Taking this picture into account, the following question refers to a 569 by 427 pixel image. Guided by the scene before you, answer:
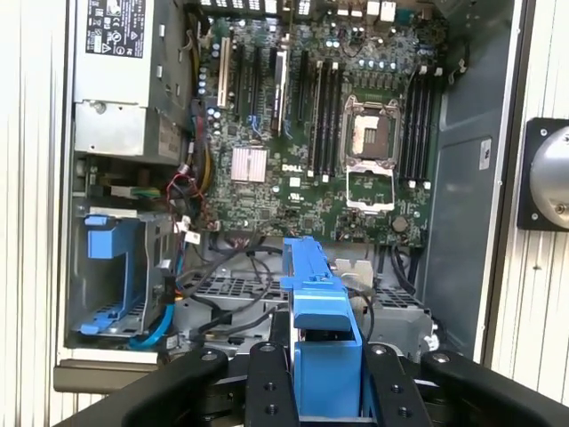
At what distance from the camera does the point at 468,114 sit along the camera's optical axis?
1.352 feet

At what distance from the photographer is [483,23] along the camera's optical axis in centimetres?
38.4

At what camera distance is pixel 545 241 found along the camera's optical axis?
1.723 ft

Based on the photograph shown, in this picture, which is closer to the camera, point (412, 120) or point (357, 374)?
point (357, 374)

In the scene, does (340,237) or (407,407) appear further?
(340,237)

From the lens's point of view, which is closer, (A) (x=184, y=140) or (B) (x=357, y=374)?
(B) (x=357, y=374)

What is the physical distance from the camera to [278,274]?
0.501 metres

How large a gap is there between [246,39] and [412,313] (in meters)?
0.401

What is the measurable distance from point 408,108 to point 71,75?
1.292 ft

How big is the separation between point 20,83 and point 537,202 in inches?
29.46

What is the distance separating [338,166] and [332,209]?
0.058 meters

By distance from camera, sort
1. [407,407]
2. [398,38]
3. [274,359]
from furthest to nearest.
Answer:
[398,38] → [274,359] → [407,407]

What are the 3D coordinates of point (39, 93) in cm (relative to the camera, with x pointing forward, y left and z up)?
(48.1, 33.8, 17.2)

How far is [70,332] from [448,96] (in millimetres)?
520

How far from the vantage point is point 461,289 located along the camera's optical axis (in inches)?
15.12

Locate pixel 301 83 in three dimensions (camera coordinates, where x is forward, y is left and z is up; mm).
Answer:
(459, -23, 177)

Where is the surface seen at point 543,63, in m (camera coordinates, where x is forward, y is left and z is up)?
(0.504, -0.376, 0.224)

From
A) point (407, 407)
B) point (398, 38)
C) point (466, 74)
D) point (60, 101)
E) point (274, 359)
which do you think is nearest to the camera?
point (407, 407)

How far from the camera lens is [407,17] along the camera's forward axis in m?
0.455

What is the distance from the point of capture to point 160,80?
0.344m

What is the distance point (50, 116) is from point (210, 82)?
0.768 ft

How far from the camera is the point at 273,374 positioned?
0.096 m

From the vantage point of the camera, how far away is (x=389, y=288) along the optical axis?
0.499 meters
